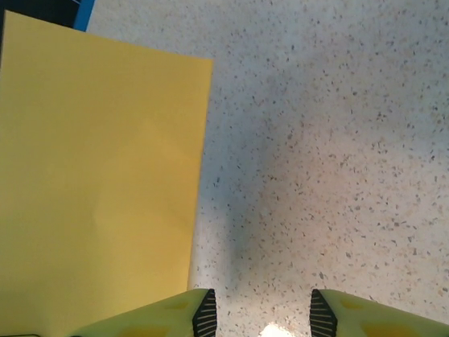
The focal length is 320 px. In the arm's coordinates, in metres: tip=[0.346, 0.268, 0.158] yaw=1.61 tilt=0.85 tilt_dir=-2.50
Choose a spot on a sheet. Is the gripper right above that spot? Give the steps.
Sheet: at (96, 176)
Spot straight below the gripper: (382, 275)
Offset right in the picture ≈ -0.102 m
Offset up in the picture ≈ 0.054 m
Picture right, in the arm's axes = (cos(yaw), sin(yaw)) = (cos(1.61), sin(1.61)) = (-0.039, 0.999)
Picture up, in the arm's axes = (-sin(yaw), cos(yaw)) = (-0.999, -0.039)
Move = offset right · picture right + offset up · picture up = -0.102 · (-0.039, 0.999) + 0.054 · (-0.999, -0.039) = (-0.050, -0.104) m
Goal = tip + move = (0.346, 0.268) + (-0.050, -0.104) = (0.296, 0.164) m
Distance to move = √((-0.050)² + (-0.104)²) = 0.115 m
Lined up (within 0.02 m)? 0.115 ≥ 0.02, so no
